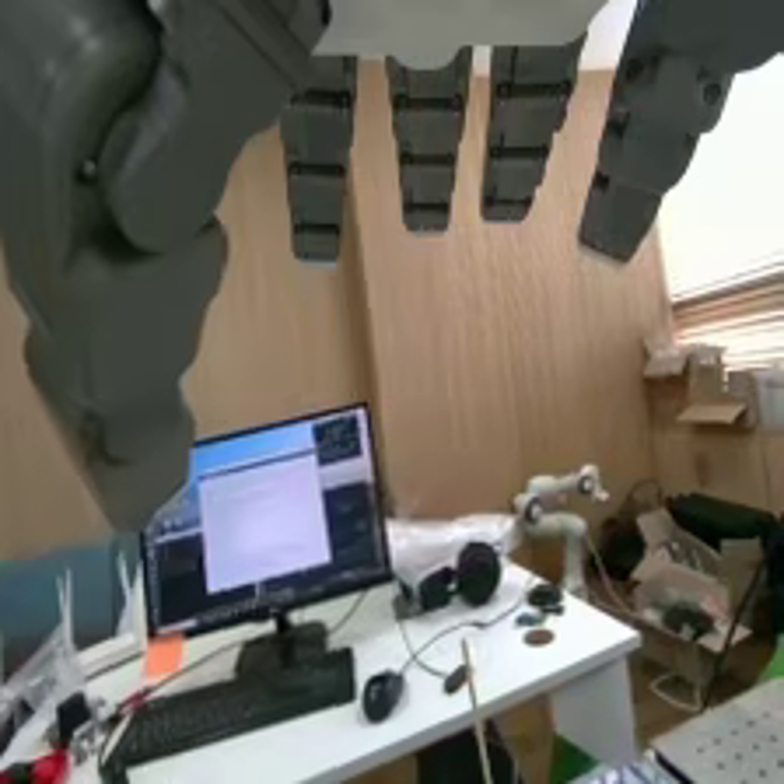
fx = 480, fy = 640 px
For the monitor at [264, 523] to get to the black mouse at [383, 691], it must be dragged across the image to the right.
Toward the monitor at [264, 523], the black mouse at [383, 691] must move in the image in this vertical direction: up.
